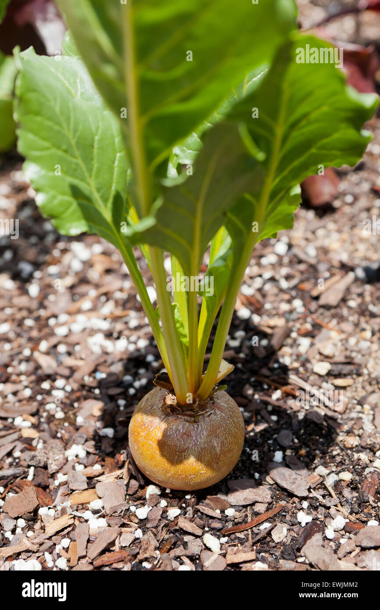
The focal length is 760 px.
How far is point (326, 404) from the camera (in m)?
0.471
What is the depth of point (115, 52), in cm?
29.3
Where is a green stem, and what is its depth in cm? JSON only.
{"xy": [243, 264], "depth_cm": 36.9}
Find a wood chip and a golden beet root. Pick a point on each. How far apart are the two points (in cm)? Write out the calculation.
Wood chip: pixel (254, 521), depth ≈ 40.9 cm
Golden beet root: pixel (185, 441), depth ≈ 39.6 cm
Offset across the image ≈ 5.9 cm
Depth offset = 40.9 − 39.6 = 1.3 cm
Total distance = √(offset across the image² + depth offset²) = √(5.9² + 1.3²) = 6.0 cm
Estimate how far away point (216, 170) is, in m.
0.325
